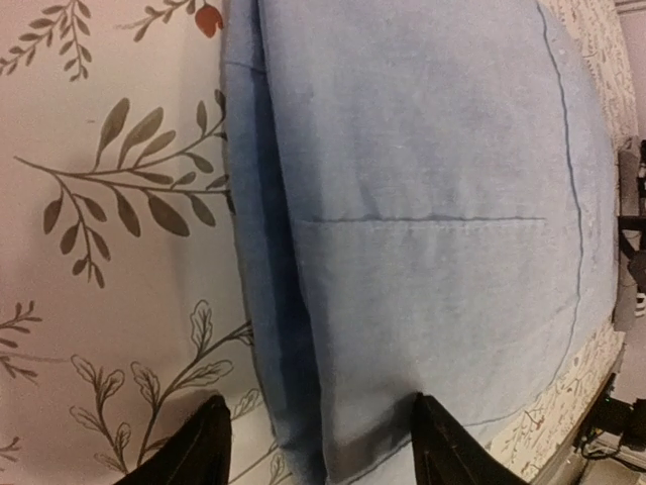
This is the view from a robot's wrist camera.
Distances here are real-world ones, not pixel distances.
What's the straight distance from point (578, 50) over to point (405, 167)? Round it. 0.29 m
Find the distance between point (208, 391) and the camera. Round it. 0.09 m
Estimate, in the real 3D scene, the distance from point (467, 61) to point (115, 240). Round it. 0.14 m
please estimate depth for point (578, 50)
Round it. 0.22 m
Quick one: point (377, 23) or point (115, 240), which is farther out from the camera? point (377, 23)
